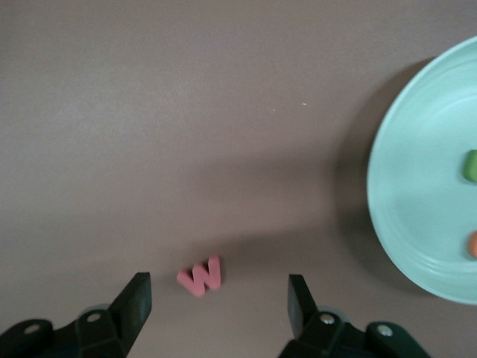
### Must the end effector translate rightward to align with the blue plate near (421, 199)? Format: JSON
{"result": true}

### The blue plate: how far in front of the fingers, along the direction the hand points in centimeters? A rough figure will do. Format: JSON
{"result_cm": 6}

